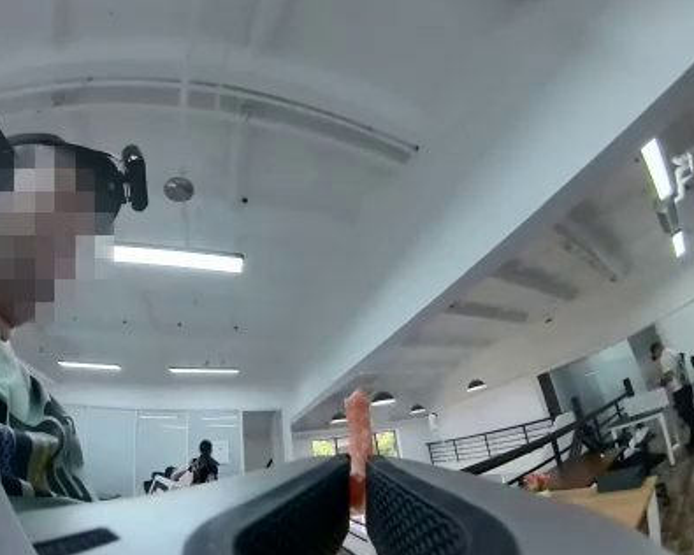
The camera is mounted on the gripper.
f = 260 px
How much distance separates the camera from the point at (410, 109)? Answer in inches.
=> ~75.8 inches.
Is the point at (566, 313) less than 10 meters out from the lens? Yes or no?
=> Yes.
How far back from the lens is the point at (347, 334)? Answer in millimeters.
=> ~3105 millimeters.
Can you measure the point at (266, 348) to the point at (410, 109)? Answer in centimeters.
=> ~531.0 centimeters.
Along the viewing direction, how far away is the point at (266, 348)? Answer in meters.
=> ~5.735 meters.
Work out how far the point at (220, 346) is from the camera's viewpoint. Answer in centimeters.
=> ~537.7 centimeters.
